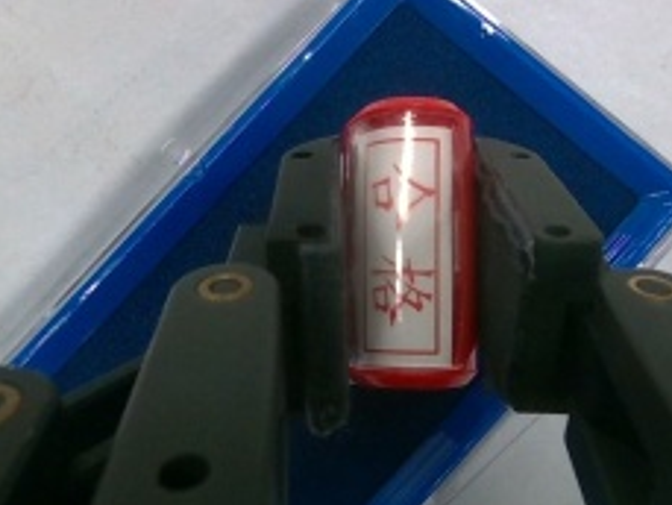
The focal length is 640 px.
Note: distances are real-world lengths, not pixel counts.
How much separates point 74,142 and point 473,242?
0.347ft

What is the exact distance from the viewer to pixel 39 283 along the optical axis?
0.514ft

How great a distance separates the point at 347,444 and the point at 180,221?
59mm

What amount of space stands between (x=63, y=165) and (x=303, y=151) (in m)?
0.078

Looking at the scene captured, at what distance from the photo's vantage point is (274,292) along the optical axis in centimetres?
8.0

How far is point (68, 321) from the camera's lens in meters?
0.136

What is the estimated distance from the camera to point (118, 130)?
159 millimetres

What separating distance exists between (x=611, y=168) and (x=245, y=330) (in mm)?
91

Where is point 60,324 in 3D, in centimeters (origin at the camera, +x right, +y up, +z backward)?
(-5.8, -1.5, -13.6)

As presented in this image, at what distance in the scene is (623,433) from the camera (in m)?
0.076

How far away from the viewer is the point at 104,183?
158 mm

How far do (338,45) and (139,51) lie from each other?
0.055m

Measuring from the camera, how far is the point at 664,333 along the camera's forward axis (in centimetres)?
7.0

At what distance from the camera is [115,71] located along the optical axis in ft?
0.526

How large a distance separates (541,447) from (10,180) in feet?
0.465

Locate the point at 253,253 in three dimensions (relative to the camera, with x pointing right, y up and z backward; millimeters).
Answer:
(-12, 0, -94)

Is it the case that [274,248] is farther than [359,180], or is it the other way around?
[359,180]

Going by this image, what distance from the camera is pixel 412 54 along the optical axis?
0.137 metres

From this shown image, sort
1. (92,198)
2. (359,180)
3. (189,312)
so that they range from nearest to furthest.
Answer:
1. (189,312)
2. (359,180)
3. (92,198)

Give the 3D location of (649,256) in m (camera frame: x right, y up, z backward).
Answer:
(0.064, -0.001, -0.127)

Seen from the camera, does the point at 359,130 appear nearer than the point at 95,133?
Yes

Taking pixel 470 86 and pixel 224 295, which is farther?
pixel 470 86

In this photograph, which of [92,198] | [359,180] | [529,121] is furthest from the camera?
[92,198]
